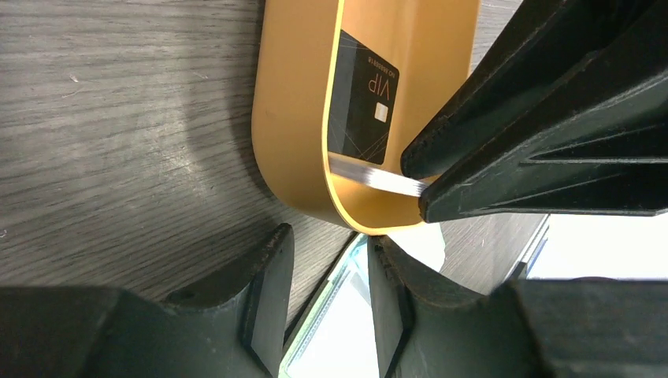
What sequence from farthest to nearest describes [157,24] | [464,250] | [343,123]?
[464,250] → [343,123] → [157,24]

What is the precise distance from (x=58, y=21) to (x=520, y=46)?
0.421 ft

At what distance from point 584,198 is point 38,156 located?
164mm

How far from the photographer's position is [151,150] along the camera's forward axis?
105 mm

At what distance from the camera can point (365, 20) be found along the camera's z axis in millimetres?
162

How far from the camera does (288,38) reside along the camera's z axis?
0.351ft

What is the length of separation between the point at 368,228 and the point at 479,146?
46mm

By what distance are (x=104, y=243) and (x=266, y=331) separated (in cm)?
5.4

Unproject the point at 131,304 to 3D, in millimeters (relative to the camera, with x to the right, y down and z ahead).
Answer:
(-22, 12, 37)

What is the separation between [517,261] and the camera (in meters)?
0.522

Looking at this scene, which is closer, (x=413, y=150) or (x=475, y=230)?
(x=413, y=150)

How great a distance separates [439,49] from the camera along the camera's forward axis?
18.9 cm

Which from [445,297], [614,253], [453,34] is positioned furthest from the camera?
[614,253]

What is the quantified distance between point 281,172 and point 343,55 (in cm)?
6.9

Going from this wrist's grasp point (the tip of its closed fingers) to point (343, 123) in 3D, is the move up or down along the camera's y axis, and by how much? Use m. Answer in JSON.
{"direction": "up", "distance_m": 0.049}

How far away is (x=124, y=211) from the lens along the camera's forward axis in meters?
0.101

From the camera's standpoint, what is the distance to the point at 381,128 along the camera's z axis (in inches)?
7.15

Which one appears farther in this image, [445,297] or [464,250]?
[464,250]

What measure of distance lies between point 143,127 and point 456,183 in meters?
0.098

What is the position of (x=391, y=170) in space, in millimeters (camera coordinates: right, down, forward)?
(32, -12, 190)

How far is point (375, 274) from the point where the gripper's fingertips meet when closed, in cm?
4.3

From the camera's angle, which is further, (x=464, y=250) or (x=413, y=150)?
(x=464, y=250)

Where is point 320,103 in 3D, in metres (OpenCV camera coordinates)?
(-0.004, -0.025, 0.097)

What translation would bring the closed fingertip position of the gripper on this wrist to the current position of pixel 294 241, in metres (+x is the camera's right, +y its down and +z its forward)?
(-0.016, 0.005, 0.007)

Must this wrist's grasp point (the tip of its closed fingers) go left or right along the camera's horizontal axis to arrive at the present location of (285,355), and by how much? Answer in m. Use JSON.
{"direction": "left", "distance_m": 0.019}

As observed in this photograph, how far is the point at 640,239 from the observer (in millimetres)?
594

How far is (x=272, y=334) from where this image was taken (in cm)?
9.8
